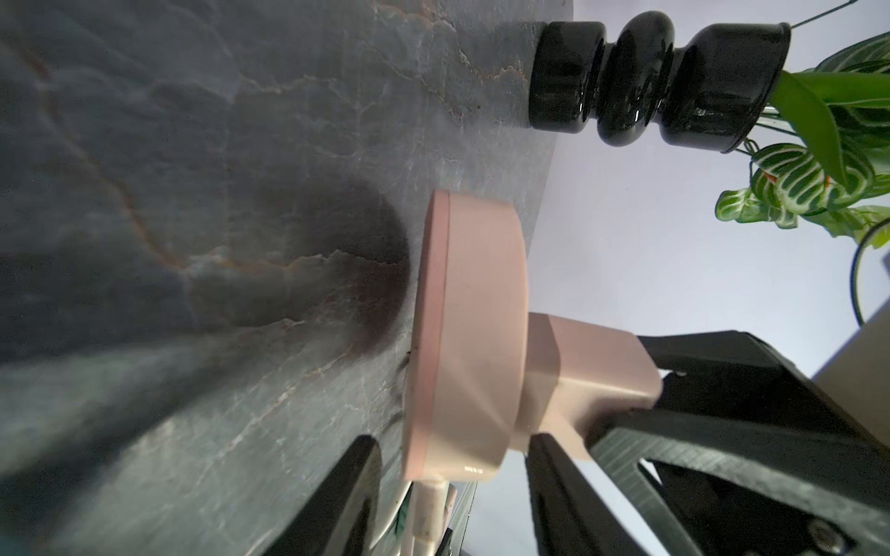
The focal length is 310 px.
gap fingertips the vase near 632,82 - 31 centimetres
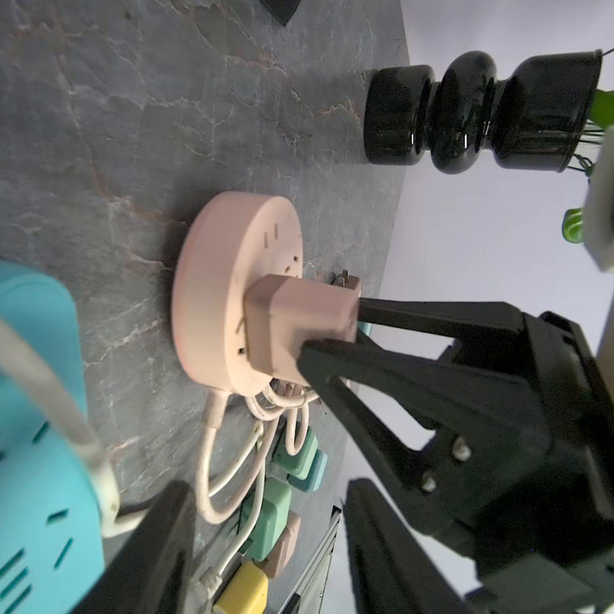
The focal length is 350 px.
gap fingertips the yellow plug near 251,585 - 25 centimetres
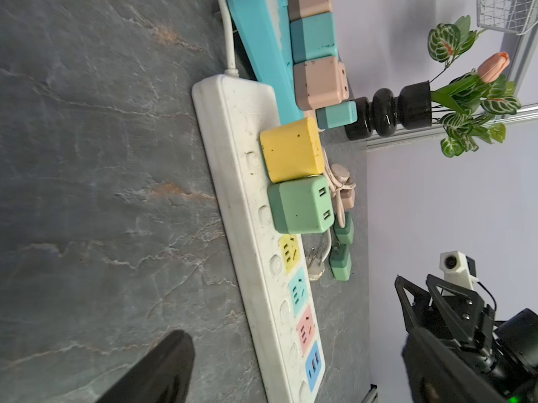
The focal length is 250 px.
gap fingertips the white power strip near 234,103 - 15 centimetres
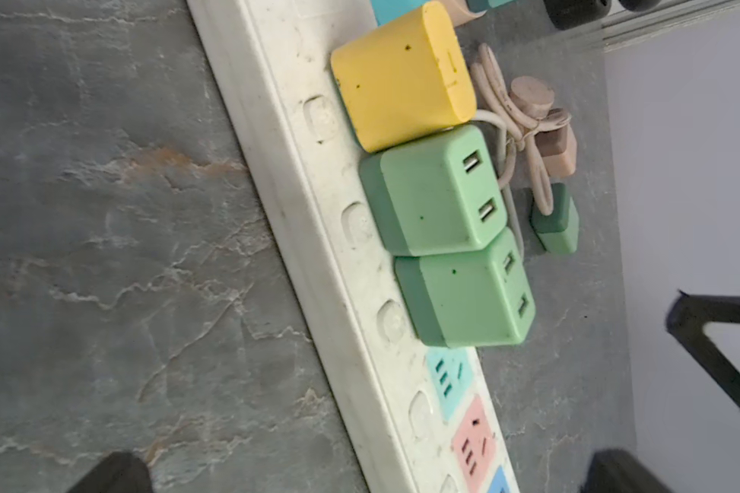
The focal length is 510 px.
gap fingertips the white power strip near 278,6 - 15 centimetres
